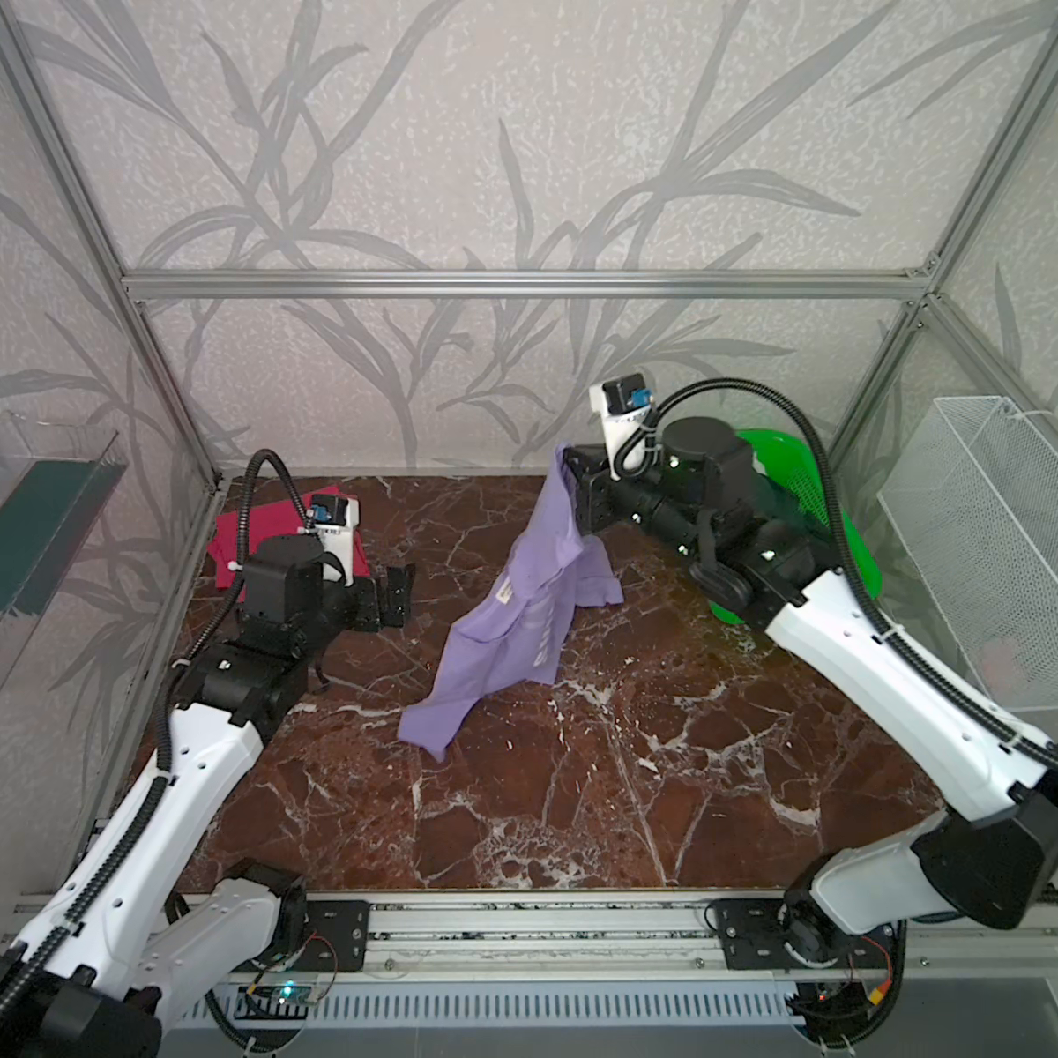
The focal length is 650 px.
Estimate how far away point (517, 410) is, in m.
1.188
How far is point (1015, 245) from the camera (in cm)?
84.8
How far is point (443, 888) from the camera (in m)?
0.791
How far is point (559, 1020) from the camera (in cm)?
70.5
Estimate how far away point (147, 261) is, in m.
0.959
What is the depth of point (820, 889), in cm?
63.3
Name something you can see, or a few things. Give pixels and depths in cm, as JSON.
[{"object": "white wire mesh basket", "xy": [1033, 615], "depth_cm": 79.1}, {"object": "aluminium horizontal frame bar", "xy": [132, 283], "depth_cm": 96.1}]
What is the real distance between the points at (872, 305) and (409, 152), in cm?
74.0
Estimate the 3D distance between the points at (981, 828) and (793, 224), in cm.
82.4
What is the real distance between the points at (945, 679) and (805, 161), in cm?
73.8
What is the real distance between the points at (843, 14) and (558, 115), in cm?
33.6
